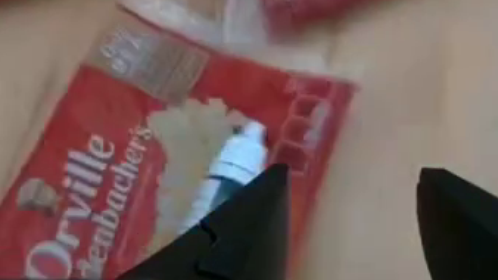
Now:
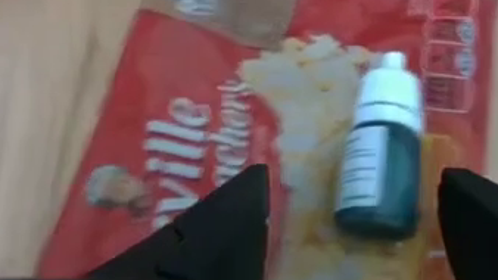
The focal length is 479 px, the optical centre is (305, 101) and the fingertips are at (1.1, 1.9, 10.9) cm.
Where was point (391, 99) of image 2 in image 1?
[236, 161]
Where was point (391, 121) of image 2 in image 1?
[230, 178]
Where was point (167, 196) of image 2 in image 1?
[71, 206]
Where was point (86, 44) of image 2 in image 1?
[44, 81]
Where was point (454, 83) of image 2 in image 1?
[300, 152]
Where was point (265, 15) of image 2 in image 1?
[178, 77]
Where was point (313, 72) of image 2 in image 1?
[200, 127]
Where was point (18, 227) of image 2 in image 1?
out of view
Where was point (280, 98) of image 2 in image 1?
[171, 144]
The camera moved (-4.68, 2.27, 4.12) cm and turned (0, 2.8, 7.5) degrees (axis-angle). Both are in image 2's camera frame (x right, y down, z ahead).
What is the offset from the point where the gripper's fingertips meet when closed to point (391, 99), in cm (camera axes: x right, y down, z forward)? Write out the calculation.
Same point in image 1: (236, 161)
Lens distortion: small
Without the rotation = (236, 161) rotated by (0, -2.8, -7.5) degrees = (221, 172)
Disparity in x = 221 - 391 = -170 px
Pixels from centre = 221 - 305 = -84 px
Depth = (focal length * move right - pixels from centre * move ahead) / disparity = (479 * (-4.68) - (-84) * 4.12) / (-170) = (-2241.72 - (-346.08)) / (-170) = -1895.64 / (-170) = 11.2 cm
Right of the camera = (x - centre x) * depth / focal length = (391 - 305) * 11.2 / 479 = 2.0 cm
Down from the camera = (y - centre y) * depth / focal length = (99 - 101) * 11.2 / 479 = 0.0 cm
Offset = (right, down, depth) - fingertips = (2.0, 0.0, 11.2) - (1.1, 1.9, 10.9) = (0.9, -1.9, 0.3) cm
Would closing now pinch that exact spot? maybe
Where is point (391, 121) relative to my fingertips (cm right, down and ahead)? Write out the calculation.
Same point in image 1: (230, 178)
Lens distortion: small
Without the rotation = (230, 178) rotated by (0, -2.8, -7.5) degrees = (217, 189)
Disparity in x = 217 - 391 = -174 px
Pixels from centre = 217 - 305 = -88 px
Depth = (focal length * move right - pixels from centre * move ahead) / disparity = (479 * (-4.68) - (-88) * 4.12) / (-174) = (-2241.72 - (-362.56)) / (-174) = -1879.16 / (-174) = 10.8 cm
Right of the camera = (x - centre x) * depth / focal length = (391 - 305) * 10.8 / 479 = 1.9 cm
Down from the camera = (y - centre y) * depth / focal length = (121 - 101) * 10.8 / 479 = 0.5 cm
Offset = (right, down, depth) - fingertips = (1.9, 0.5, 10.8) - (1.1, 1.9, 10.9) = (0.8, -1.4, -0.1) cm
Would closing now pinch that exact spot? maybe
